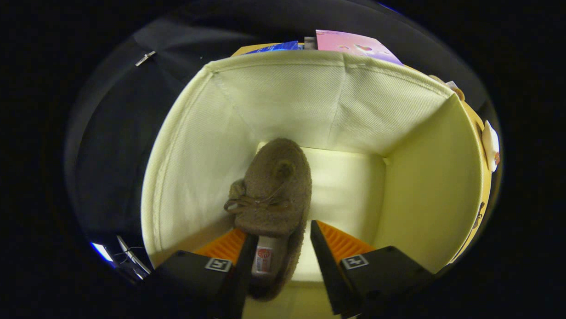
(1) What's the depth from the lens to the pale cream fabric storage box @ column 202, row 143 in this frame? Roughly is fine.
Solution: approx. 11 cm
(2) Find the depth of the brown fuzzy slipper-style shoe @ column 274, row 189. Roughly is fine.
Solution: approx. 14 cm
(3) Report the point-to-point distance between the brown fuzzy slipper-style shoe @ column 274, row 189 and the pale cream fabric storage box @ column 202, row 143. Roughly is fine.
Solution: approx. 8 cm
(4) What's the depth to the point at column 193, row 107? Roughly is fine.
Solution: approx. 8 cm
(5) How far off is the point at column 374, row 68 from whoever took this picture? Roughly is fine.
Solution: approx. 6 cm
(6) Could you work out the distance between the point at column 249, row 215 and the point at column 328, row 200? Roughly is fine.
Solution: approx. 11 cm
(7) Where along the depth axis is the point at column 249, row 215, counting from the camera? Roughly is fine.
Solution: approx. 12 cm
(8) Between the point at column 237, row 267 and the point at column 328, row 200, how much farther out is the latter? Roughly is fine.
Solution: approx. 13 cm
